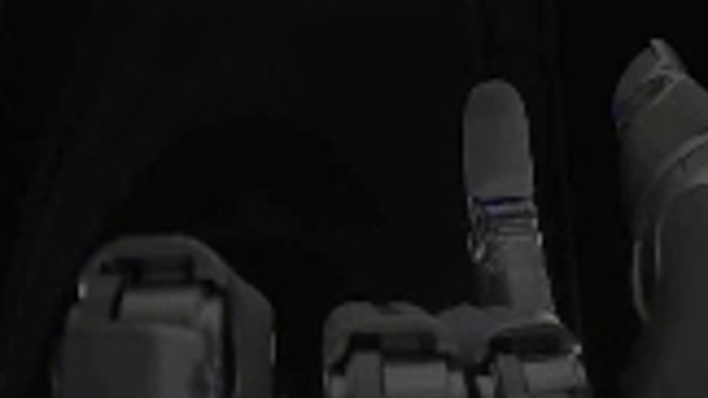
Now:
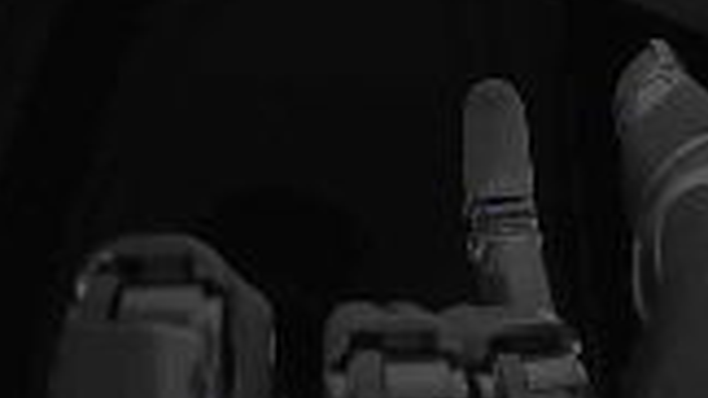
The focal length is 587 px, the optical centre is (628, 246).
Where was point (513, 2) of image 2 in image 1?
out of view
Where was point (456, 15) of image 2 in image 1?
out of view
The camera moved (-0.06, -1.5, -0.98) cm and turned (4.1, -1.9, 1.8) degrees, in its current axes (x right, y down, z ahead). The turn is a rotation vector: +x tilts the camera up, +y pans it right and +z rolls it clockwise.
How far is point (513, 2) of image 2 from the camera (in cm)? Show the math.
Same point in image 1: out of view, so can't triangulate
Estimated depth ~ 89.1 cm
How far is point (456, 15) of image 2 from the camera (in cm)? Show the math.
Same point in image 1: out of view, so can't triangulate
Estimated depth ~ 78.8 cm
